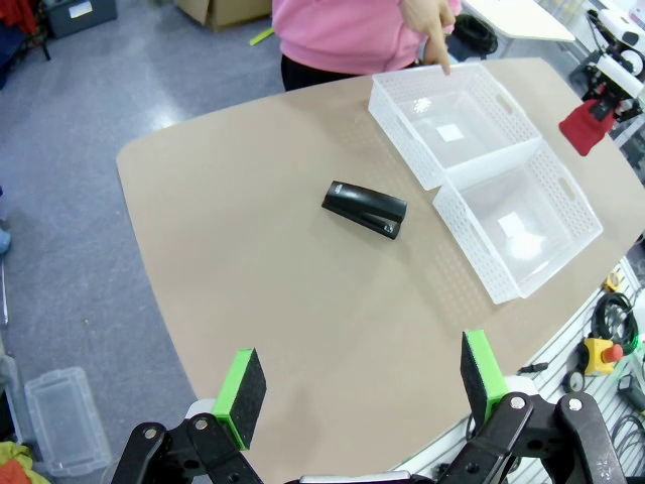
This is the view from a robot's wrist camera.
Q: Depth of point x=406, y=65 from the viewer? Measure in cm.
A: 79.8
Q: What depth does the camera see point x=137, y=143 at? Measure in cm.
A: 52.6
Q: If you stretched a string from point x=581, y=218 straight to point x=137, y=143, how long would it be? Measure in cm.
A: 80.4
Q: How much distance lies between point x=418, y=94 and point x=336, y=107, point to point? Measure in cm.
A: 17.3
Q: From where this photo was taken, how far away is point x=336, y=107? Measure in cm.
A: 62.3
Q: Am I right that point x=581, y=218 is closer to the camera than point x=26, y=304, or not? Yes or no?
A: yes
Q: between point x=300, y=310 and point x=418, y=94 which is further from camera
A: point x=418, y=94
